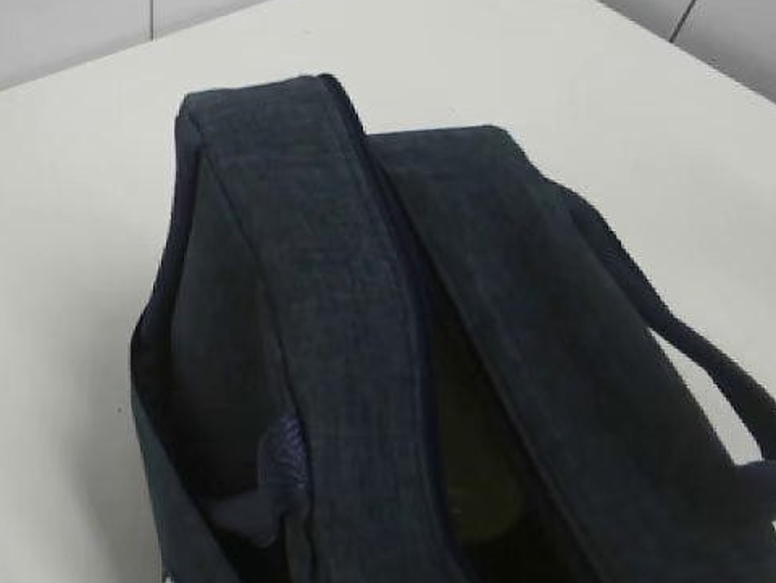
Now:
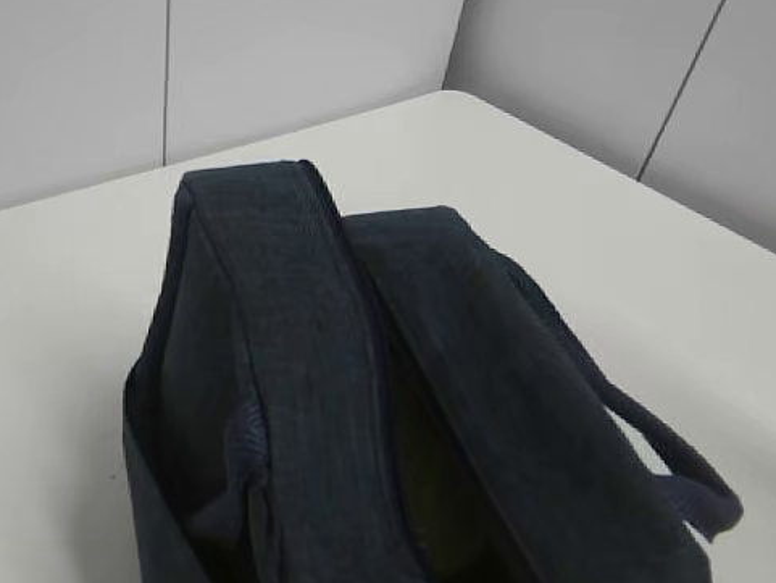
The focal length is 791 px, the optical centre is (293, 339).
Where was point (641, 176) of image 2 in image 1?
[676, 35]
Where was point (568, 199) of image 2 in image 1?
[602, 71]
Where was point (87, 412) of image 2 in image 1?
[88, 341]
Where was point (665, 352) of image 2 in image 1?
[704, 251]
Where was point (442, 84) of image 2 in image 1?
out of view
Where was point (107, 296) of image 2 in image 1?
[100, 204]
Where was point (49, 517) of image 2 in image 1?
[56, 459]
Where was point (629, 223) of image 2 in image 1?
[669, 99]
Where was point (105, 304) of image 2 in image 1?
[99, 214]
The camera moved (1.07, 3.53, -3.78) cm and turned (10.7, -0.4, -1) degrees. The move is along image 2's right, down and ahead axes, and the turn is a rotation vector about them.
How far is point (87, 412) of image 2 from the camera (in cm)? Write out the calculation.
Match in image 1: (88, 341)
Lens distortion: small
Without the rotation = (88, 341) rotated by (-10.7, 0.4, 1) degrees = (89, 487)
Disparity in y = 487 - 412 = 75 px
Pixels from centre = 487 - 339 = 148 px
Depth = (focal length * move down - pixels from centre * move ahead) / disparity = (791 * 3.53 - 148 * (-3.78)) / 75 = (2792.23 - (-559.44)) / 75 = 3351.67 / 75 = 44.7 cm
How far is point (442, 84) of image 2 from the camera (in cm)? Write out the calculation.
Match in image 1: out of view, so can't triangulate
Depth by eye ~ 90.4 cm
